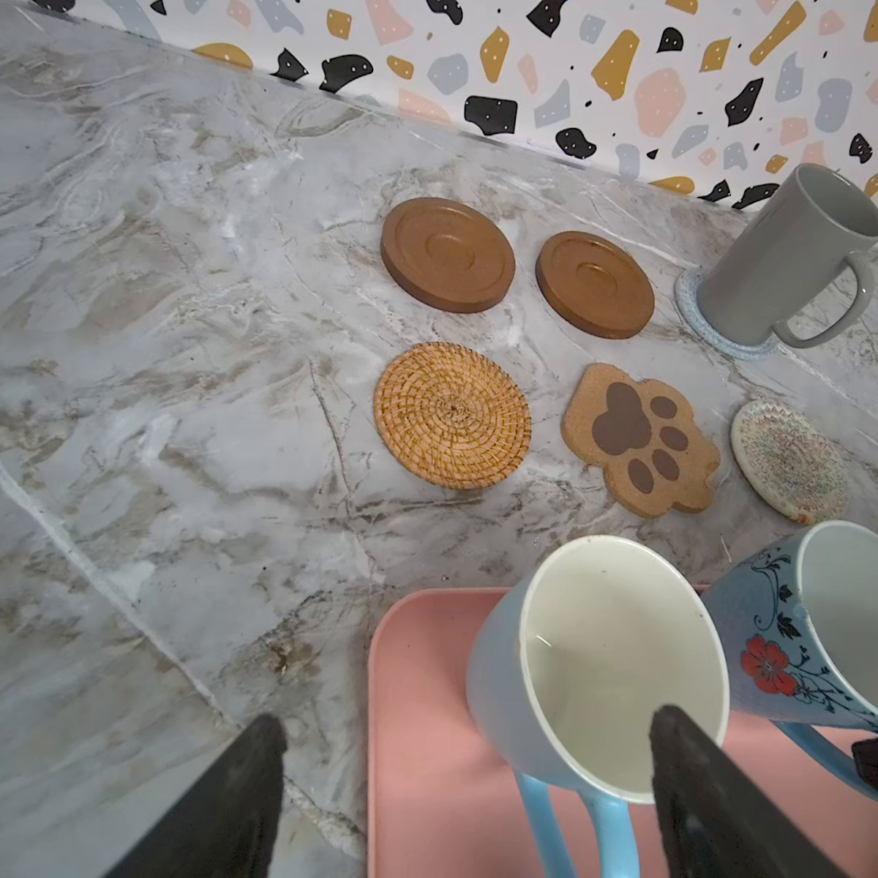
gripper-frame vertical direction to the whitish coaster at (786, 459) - Down
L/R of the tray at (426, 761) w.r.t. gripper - Left
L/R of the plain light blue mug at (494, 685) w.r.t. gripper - Right
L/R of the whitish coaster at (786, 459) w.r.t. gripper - Right
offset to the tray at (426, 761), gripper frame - 19 mm left, then 136 mm down, then 84 mm forward
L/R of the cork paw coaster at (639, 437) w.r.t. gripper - Right
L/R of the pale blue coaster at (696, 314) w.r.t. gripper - Right
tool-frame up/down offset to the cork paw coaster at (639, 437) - 62 mm down
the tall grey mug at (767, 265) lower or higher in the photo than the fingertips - Higher
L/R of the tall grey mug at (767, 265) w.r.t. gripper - Right
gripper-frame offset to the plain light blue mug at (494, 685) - 11 mm right, then 67 mm down, then 67 mm forward
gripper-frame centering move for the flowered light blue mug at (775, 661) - 127 mm right, then 73 mm down
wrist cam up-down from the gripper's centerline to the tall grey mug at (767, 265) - 38 mm up
